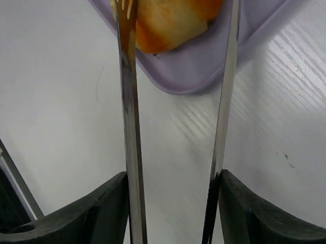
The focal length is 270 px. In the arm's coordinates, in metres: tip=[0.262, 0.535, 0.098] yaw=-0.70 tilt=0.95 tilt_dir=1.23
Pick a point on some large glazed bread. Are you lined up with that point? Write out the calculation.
Large glazed bread: at (172, 7)
Going straight down, the gripper lands at: (210, 166)
Gap right in the image ≈ -0.010 m
Gap up in the image ≈ 0.102 m
Image right, in the arm's axes = (cos(yaw), sin(yaw)) = (cos(-0.70), sin(-0.70)) = (0.765, -0.644)
Image up, in the arm's axes = (-sin(yaw), cos(yaw)) = (0.644, 0.765)
Move = gap right × image right + gap up × image up = -0.010 × (0.765, -0.644) + 0.102 × (0.644, 0.765) = (0.058, 0.084) m
New position = tip + move = (0.262, 0.535) + (0.058, 0.084) = (0.320, 0.619) m
Distance to move = √(0.058² + 0.084²) = 0.102 m
Lined up (within 0.02 m)? 0.102 ≥ 0.02, so no
